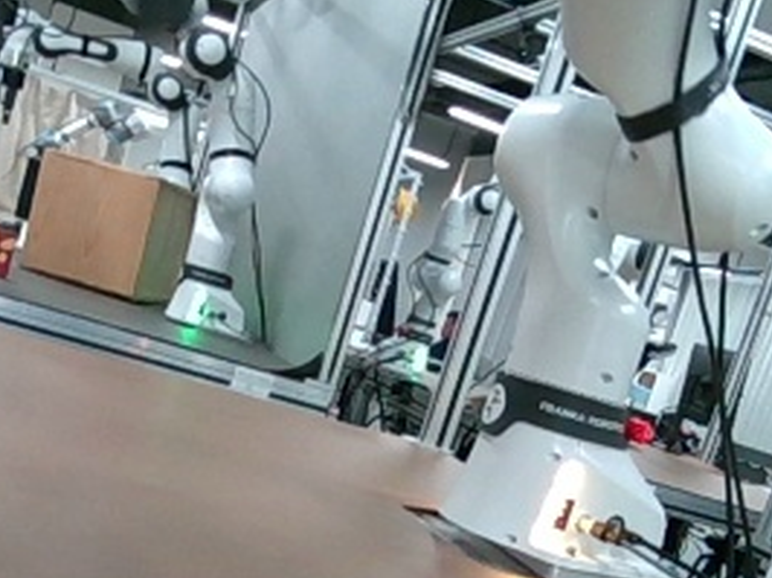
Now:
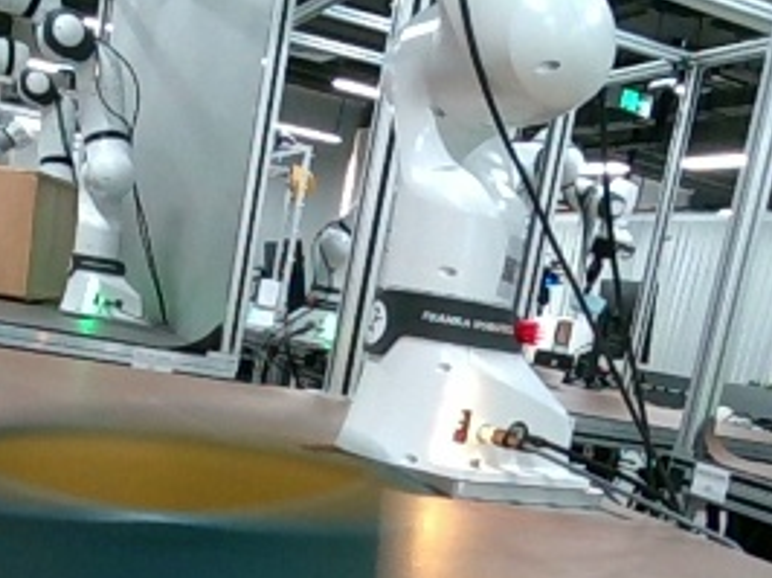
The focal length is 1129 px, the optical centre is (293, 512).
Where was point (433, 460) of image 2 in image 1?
[533, 543]
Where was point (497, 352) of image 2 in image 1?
[606, 448]
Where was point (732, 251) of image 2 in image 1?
out of view
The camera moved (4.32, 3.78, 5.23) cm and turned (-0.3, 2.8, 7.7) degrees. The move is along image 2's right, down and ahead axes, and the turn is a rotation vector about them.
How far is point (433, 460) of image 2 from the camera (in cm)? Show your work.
Match in image 1: (533, 543)
Lens distortion: small
Without the rotation = (533, 543) rotated by (0.3, -2.8, -7.7) degrees = (478, 508)
Disparity in y = 508 − 460 = 48 px
Pixels from centre = 508 − 512 = -4 px
Depth = (focal length × move down − pixels from centre × move ahead) / disparity = (1129 × 3.78 − (-4) × 5.23) / 48 = (4267.62 − (-20.92)) / 48 = 4288.54 / 48 = 89.3 cm
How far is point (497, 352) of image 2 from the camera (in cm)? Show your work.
Match in image 1: (606, 448)
Lens distortion: small
Without the rotation = (606, 448) rotated by (0.3, -2.8, -7.7) degrees = (536, 406)
Disparity in y = 406 − 352 = 54 px
Pixels from centre = 406 − 512 = -106 px
Depth = (focal length × move down − pixels from centre × move ahead) / disparity = (1129 × 3.78 − (-106) × 5.23) / 54 = (4267.62 − (-554.38)) / 54 = 4822 / 54 = 89.3 cm
